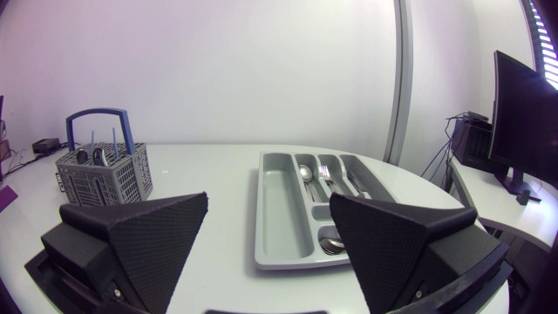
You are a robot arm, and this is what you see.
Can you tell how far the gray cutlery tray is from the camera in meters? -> About 0.341 m.
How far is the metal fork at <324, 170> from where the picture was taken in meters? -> About 0.532 m.
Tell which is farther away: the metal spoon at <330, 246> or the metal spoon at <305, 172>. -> The metal spoon at <305, 172>.
